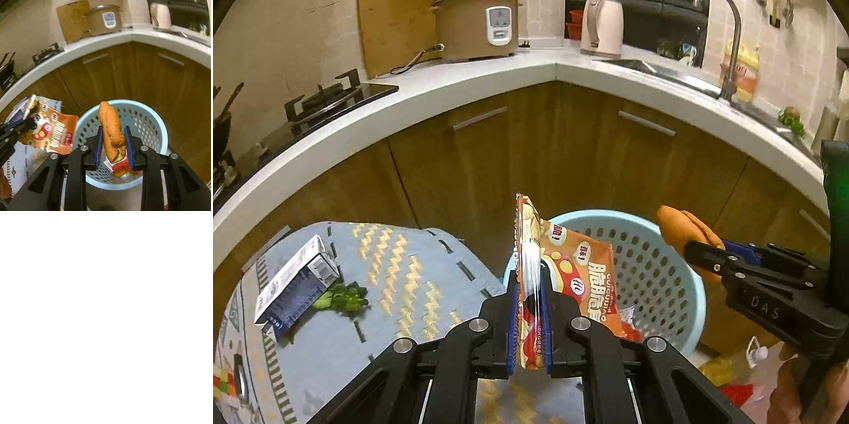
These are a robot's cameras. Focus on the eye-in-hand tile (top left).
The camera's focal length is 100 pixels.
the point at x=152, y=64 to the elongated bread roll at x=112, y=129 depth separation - 36.6 cm.
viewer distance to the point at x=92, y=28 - 57.2 cm.
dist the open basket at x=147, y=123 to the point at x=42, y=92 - 52.6 cm.
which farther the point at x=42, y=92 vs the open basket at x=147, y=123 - The point at x=42, y=92.
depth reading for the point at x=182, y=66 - 29.9 cm.
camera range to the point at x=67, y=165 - 6.5 cm.
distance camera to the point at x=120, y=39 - 45.4 cm.
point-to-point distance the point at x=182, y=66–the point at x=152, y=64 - 19.2 cm.
